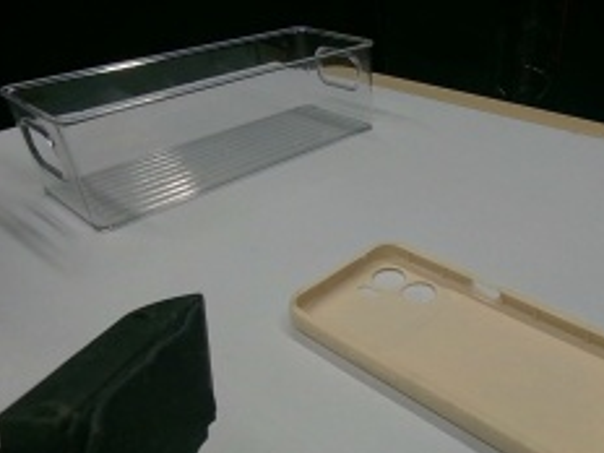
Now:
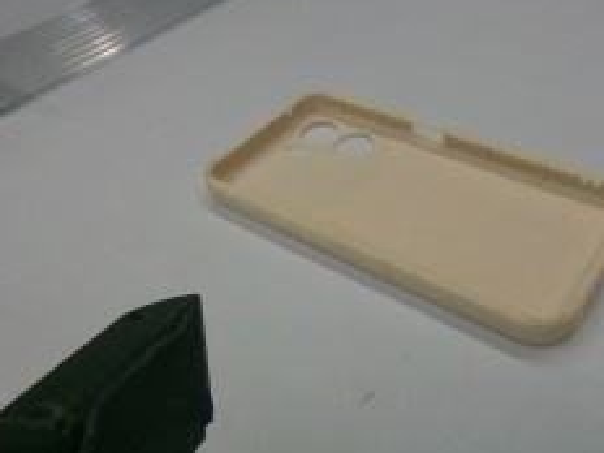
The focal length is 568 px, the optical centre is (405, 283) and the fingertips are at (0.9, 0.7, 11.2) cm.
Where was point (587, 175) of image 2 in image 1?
out of view
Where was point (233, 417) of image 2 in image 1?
out of view
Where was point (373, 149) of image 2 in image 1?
[435, 297]
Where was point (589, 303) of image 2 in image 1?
out of view
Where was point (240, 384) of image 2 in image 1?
out of view
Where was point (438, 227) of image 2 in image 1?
[493, 375]
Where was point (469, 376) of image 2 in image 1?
out of view
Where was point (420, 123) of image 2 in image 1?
[479, 280]
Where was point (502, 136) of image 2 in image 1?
[550, 299]
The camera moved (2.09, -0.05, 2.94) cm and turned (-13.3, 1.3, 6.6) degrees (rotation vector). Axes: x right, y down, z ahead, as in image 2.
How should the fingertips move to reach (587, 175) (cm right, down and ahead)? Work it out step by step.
Same point in image 1: out of view, so can't triangulate
Depth by eye ≈ 22.3 cm
Right of the camera = (x - centre x) * depth / focal length = (587 - 405) * 22.3 / 568 = 7.1 cm
Down from the camera = (y - centre y) * depth / focal length = (175 - 283) * 22.3 / 568 = -4.2 cm
Offset = (right, down, depth) - fingertips = (7.1, -4.2, 22.3) - (0.9, 0.7, 11.2) = (6.2, -4.9, 11.1) cm
If I closed now, would that point be between the fingertips? no
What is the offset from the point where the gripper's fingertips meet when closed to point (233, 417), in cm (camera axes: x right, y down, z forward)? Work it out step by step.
Same point in image 1: out of view, so can't triangulate
Depth by eye ≈ 17.3 cm
Right of the camera = (x - centre x) * depth / focal length = (233 - 405) * 17.3 / 568 = -5.2 cm
Down from the camera = (y - centre y) * depth / focal length = (417 - 283) * 17.3 / 568 = 4.1 cm
Offset = (right, down, depth) - fingertips = (-5.2, 4.1, 17.3) - (0.9, 0.7, 11.2) = (-6.1, 3.4, 6.1) cm
If I closed now, would that point be between the fingertips? no
